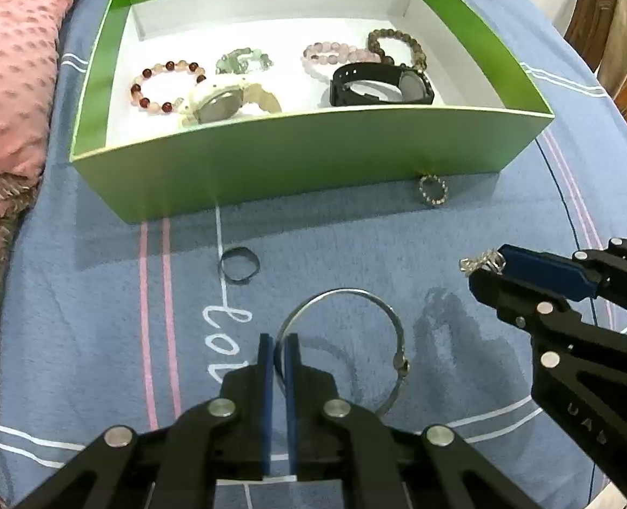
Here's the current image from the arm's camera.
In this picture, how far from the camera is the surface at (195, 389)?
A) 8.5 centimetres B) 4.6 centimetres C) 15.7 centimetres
C) 15.7 centimetres
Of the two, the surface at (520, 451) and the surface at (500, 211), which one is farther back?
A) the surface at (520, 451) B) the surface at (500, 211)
B) the surface at (500, 211)
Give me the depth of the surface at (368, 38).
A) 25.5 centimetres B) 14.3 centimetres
A) 25.5 centimetres
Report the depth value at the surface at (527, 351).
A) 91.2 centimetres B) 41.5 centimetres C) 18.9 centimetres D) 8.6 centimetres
C) 18.9 centimetres
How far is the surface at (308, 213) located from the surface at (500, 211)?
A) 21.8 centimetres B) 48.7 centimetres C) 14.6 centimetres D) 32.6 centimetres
C) 14.6 centimetres
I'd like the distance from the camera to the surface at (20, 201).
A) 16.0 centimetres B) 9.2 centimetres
A) 16.0 centimetres
